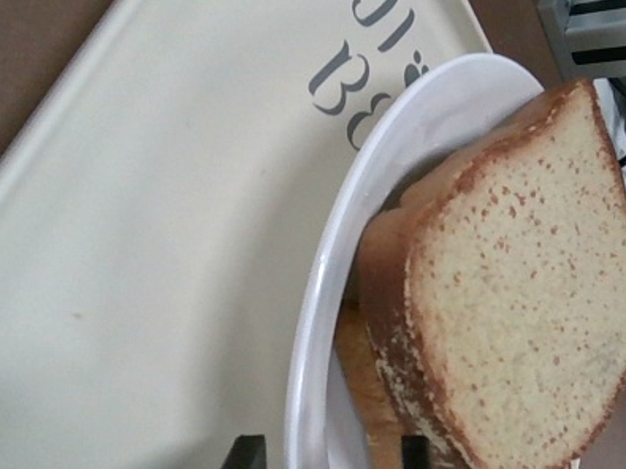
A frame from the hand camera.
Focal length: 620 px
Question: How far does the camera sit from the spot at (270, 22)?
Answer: 7.0in

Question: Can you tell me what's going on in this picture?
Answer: A close-up shows thick slices of bread or loaf cake in a white dish, next to a cream tray with grey lettering, with two dark gripper tips at the bottom edge.

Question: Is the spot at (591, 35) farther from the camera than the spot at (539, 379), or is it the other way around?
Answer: The spot at (591, 35)

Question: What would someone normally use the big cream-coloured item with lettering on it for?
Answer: It is normally used for carrying or serving food and dishes.

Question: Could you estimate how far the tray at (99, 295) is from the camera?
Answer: 5.6in

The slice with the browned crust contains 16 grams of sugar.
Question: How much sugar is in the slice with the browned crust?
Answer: It contains 16 grams of sugar.

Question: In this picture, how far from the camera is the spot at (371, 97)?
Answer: 8.5in

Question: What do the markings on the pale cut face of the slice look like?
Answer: Small brown speckles

